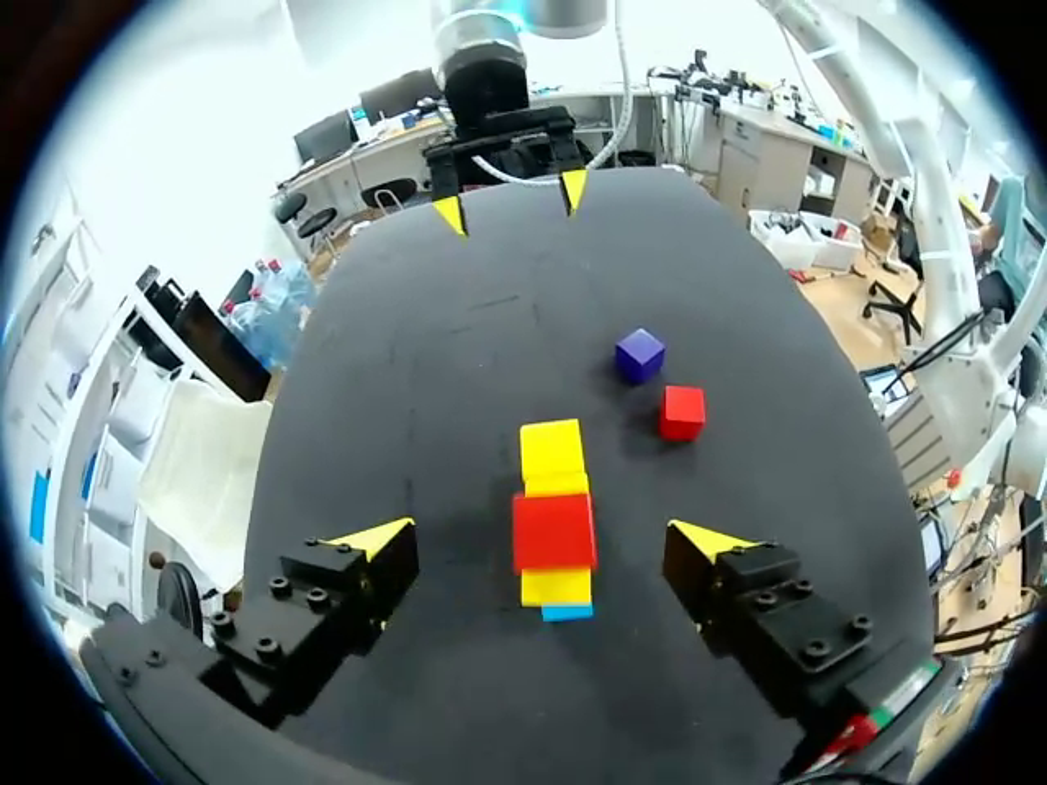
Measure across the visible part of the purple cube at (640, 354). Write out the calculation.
Actual size ≈ 4.4 cm
Edge pixels: (621, 374), (657, 338)
Size in pixels = √((657 - 621)² + (374 - 338)²) = 51 px
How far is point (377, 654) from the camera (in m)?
0.19
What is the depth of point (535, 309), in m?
0.36
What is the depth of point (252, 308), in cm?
128.6
